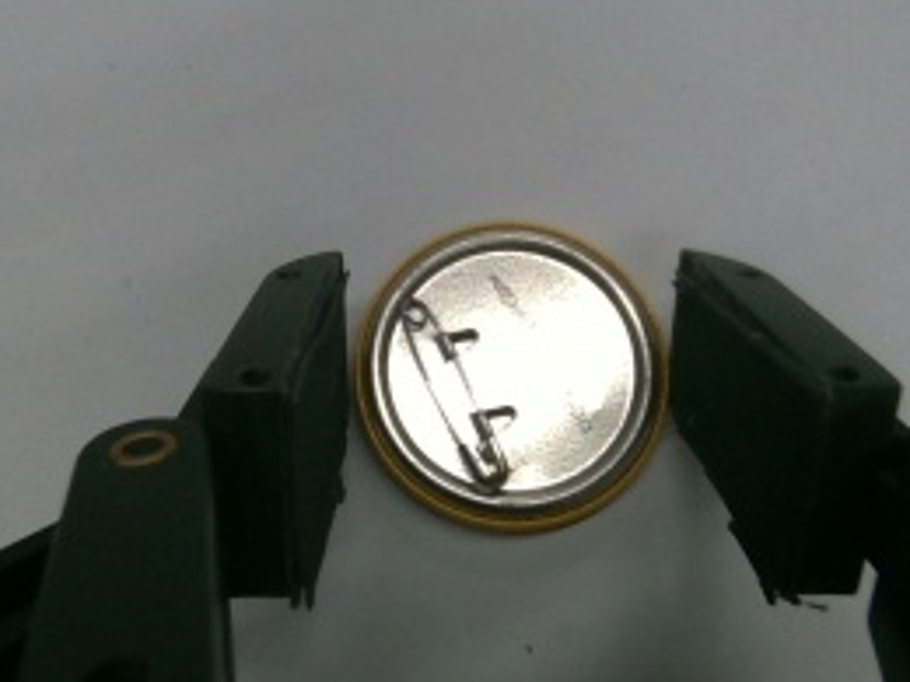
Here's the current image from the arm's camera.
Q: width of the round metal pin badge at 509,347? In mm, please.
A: Looks like 43 millimeters.
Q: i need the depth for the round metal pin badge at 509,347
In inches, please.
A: Depth: 4.3 inches.
